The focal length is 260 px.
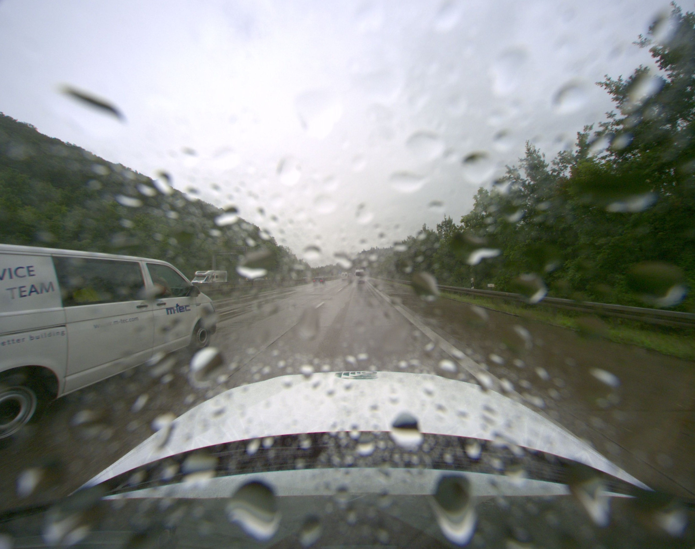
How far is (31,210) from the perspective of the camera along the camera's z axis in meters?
32.0

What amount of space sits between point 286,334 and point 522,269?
1708 cm

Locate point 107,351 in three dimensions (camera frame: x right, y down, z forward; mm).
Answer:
(-3100, 989, 3298)

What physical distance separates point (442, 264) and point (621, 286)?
22.3 meters

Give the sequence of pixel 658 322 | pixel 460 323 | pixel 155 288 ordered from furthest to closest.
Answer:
1. pixel 460 323
2. pixel 658 322
3. pixel 155 288

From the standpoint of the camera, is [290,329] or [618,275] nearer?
[290,329]

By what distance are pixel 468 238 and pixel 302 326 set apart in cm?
2496

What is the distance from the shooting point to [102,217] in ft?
147

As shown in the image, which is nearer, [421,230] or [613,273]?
[613,273]

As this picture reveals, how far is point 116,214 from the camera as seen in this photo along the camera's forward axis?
41.3 metres

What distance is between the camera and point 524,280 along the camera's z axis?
52.8 feet

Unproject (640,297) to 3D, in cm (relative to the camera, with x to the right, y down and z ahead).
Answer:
(952, 79, 858)

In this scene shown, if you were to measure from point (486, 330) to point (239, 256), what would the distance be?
210 ft

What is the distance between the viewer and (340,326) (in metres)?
7.86

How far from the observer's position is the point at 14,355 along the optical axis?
2.40m

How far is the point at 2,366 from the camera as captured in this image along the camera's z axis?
2331mm

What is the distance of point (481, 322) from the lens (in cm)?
794

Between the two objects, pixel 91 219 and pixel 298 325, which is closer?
pixel 298 325

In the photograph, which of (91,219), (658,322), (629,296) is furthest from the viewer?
(91,219)

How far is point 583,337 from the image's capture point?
6.17m

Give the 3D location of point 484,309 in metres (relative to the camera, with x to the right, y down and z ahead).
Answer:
(5.71, 1.57, 11.25)

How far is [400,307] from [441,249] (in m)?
21.7

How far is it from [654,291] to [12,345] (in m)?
14.3
